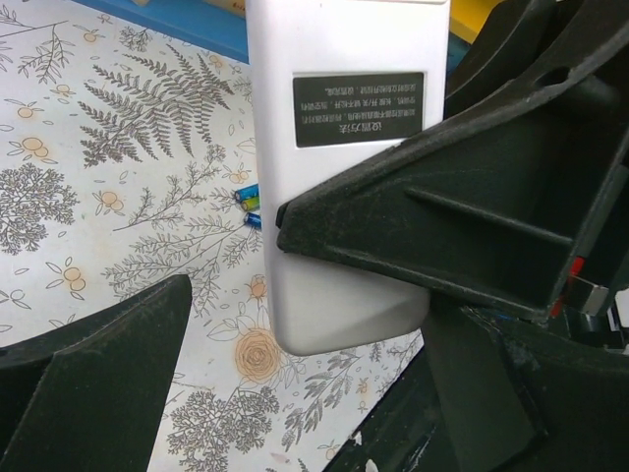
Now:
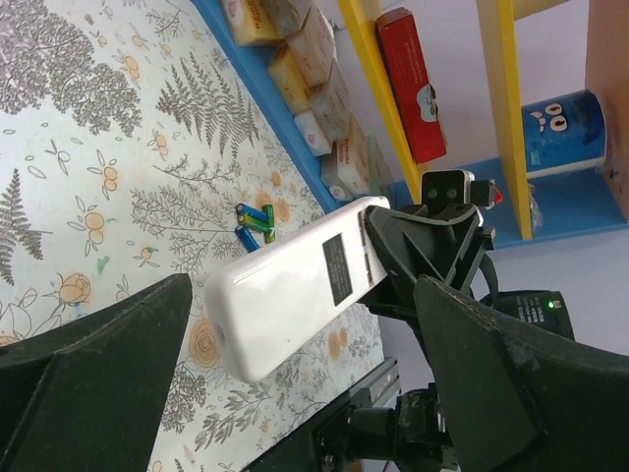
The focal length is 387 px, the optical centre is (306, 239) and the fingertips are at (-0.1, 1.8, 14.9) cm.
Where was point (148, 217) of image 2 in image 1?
[134, 284]
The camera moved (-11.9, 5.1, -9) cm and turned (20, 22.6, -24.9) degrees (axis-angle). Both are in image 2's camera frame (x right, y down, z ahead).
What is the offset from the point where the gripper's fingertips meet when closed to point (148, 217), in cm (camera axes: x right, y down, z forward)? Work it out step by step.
Match in image 1: (134, 284)
Lens distortion: small
Without the rotation = (134, 284) rotated by (-20, -22.6, 24.9) degrees = (-169, 313)
Parallax in x = -169 - 148 = -317 px
Pixels from centre = -169 - 306 = -475 px
Depth = (focal length · move right - pixels from centre · move ahead) / parallax = (387 · (-11.9) - (-475) · (-9)) / (-317) = (-4605.3 - 4275) / (-317) = -8880.3 / (-317) = 28.0 cm
Right of the camera = (x - centre x) · depth / focal length = (148 - 306) · 28.0 / 387 = -11.4 cm
Down from the camera = (y - centre y) · depth / focal length = (217 - 239) · 28.0 / 387 = -1.6 cm
From the fingertips = (right, down, depth) - fingertips = (-11.4, -1.6, 28.0) - (-0.1, 1.8, 14.9) = (-11.3, -3.4, 13.1) cm
Between the fingers? no
